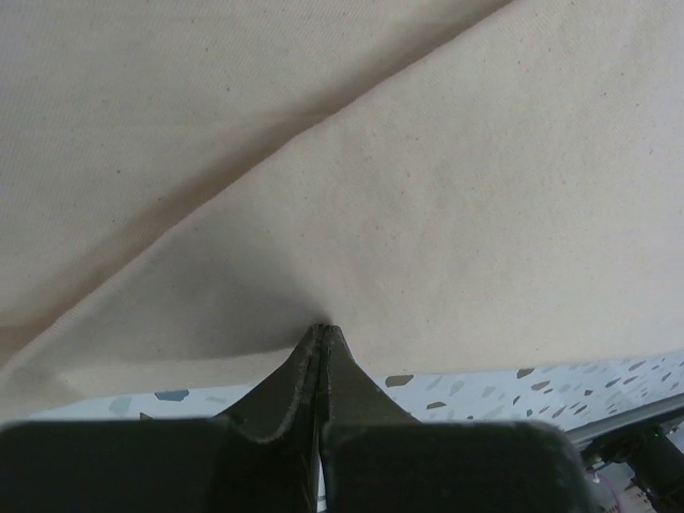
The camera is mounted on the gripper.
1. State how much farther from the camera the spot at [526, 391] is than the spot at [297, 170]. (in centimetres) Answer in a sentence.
The spot at [526, 391] is 20.4 cm farther back.
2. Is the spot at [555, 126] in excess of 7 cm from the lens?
yes
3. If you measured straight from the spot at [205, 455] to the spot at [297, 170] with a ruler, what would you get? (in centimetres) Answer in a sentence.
My estimate is 9.7 cm.
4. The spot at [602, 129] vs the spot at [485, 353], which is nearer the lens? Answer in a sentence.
The spot at [602, 129] is the nearer one.
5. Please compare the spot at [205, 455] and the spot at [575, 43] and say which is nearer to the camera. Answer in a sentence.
The spot at [205, 455] is nearer the lens.
